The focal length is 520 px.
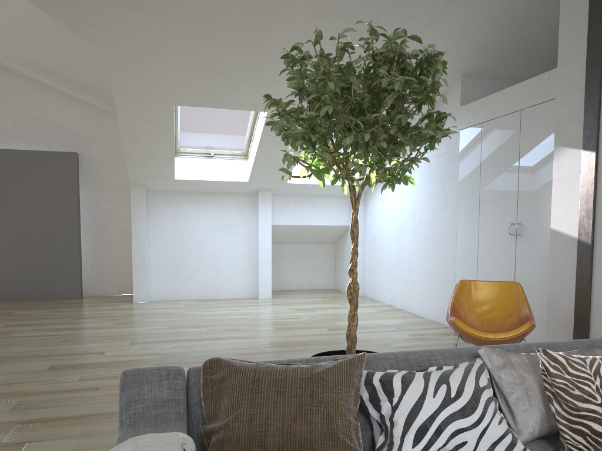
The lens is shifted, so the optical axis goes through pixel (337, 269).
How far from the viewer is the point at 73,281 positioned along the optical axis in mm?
8050

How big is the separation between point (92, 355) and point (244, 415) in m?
3.59

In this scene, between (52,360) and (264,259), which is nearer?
(52,360)

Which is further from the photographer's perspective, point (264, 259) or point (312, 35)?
point (264, 259)

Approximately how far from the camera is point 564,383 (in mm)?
1772

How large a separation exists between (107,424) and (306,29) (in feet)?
12.5

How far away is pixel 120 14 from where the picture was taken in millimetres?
4484

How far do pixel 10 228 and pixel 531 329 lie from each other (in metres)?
7.47

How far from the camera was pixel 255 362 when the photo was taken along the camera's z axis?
176 cm

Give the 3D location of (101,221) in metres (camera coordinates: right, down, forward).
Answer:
(-3.78, -0.76, 8.39)

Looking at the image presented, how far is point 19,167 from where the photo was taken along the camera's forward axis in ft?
25.3

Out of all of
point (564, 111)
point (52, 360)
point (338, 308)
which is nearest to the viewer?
point (564, 111)

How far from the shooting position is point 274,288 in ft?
30.5

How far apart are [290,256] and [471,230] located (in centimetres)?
438

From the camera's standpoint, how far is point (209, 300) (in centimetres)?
798

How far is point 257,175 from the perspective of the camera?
765cm

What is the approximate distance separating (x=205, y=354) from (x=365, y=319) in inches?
93.9

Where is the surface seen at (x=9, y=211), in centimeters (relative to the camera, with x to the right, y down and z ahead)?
(-485, -85, 772)

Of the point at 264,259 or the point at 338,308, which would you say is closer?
the point at 338,308

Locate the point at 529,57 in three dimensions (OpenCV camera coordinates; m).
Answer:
(2.07, -2.27, 5.62)

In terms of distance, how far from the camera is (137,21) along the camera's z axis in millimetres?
4579

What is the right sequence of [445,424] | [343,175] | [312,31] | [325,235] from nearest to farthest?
1. [445,424]
2. [343,175]
3. [312,31]
4. [325,235]

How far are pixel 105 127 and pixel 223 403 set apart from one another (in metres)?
7.92
